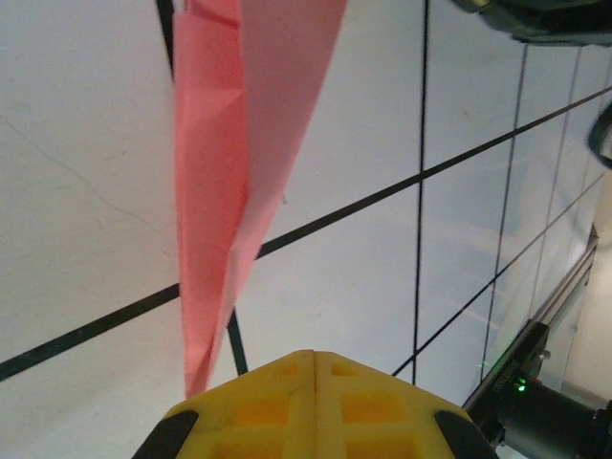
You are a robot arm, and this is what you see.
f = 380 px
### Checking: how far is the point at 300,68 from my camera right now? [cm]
10.4 cm

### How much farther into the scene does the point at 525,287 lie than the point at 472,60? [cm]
15.6 cm

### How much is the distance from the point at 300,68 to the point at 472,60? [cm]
10.5 cm

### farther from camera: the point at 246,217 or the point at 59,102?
the point at 246,217

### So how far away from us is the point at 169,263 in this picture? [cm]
9.4 cm

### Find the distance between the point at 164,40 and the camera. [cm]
8.0 cm

